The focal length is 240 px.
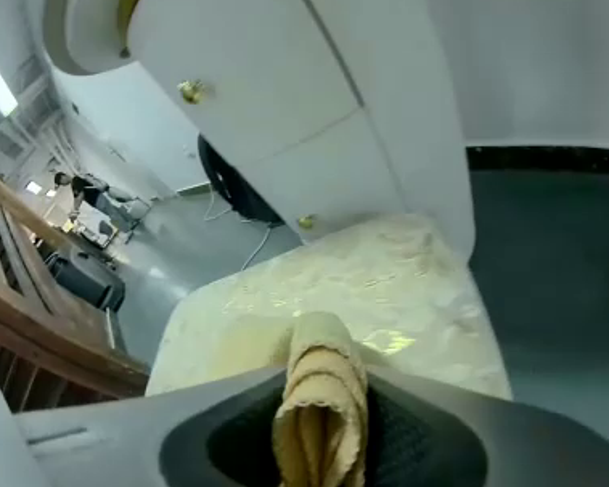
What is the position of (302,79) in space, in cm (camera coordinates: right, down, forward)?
(-0.4, -15.7, 20.6)

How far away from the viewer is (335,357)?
0.293 ft

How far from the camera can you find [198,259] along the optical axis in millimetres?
1425

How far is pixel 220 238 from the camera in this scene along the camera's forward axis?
4.628 ft

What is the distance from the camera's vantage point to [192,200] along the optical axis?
7.709ft

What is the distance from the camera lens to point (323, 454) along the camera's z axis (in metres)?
0.075

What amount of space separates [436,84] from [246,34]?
0.235 meters

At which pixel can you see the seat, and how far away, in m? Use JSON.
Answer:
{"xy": [365, 293], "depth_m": 0.158}

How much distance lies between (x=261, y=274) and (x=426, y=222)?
0.160m

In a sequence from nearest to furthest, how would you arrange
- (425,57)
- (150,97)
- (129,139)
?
1. (425,57)
2. (150,97)
3. (129,139)

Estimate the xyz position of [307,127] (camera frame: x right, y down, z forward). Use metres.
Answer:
(0.002, -0.124, 0.246)

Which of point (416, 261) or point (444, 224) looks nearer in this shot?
point (416, 261)

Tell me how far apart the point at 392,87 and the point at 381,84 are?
0.055 ft

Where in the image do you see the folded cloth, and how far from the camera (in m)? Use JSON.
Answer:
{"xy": [322, 431], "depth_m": 0.079}

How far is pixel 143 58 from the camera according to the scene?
0.217m

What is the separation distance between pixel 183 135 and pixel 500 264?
186.0cm

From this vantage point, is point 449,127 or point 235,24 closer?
point 235,24

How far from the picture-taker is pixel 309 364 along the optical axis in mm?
87

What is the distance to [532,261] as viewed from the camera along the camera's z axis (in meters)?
0.426
